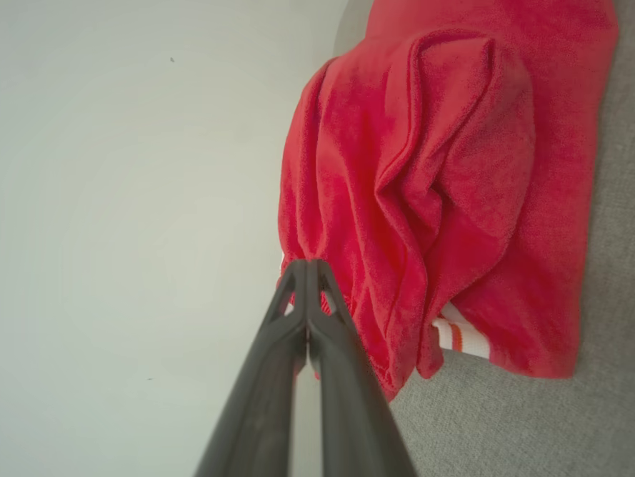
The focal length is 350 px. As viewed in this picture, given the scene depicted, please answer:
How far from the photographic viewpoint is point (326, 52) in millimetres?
438

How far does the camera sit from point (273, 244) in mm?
557

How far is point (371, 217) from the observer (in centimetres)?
15.7

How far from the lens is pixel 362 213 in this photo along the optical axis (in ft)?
0.515
